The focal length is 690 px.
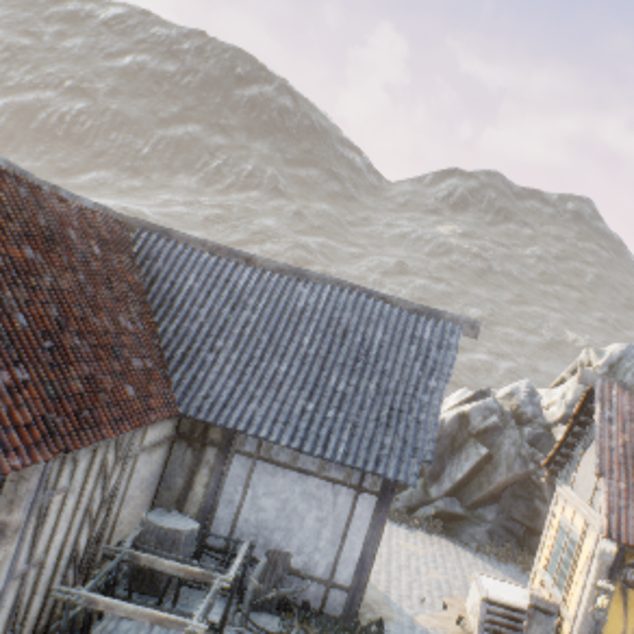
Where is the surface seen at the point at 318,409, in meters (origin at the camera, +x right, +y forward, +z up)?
(0.12, 12.75, -1.68)

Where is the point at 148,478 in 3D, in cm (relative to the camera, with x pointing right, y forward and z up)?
(-274, 1253, -276)

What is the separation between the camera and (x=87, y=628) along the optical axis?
10.3 metres

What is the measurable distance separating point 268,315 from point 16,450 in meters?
6.88

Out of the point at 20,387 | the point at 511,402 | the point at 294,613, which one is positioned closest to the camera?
the point at 20,387

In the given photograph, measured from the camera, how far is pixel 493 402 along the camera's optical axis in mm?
23129

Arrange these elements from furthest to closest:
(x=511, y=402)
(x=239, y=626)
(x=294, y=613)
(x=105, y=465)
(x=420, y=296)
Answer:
(x=420, y=296) > (x=511, y=402) > (x=294, y=613) > (x=239, y=626) > (x=105, y=465)

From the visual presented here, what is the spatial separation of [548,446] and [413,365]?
1042cm

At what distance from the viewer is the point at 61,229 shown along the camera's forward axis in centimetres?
1171

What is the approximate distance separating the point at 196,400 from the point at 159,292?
267 cm

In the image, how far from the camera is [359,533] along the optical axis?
12906mm

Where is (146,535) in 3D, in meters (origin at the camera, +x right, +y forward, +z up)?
(-2.65, 11.98, -3.56)

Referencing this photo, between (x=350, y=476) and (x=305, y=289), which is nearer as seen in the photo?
(x=350, y=476)

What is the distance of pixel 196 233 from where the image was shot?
77.6 meters

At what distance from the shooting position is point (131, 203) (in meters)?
83.7

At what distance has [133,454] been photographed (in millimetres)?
11190

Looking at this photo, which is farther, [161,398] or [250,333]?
[250,333]

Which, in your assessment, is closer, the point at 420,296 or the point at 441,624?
the point at 441,624

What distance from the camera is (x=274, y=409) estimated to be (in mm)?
12658

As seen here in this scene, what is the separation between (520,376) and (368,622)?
54.1 meters

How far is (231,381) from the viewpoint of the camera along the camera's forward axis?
13.0 m

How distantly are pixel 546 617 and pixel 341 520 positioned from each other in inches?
194

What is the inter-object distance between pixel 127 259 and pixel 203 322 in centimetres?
193
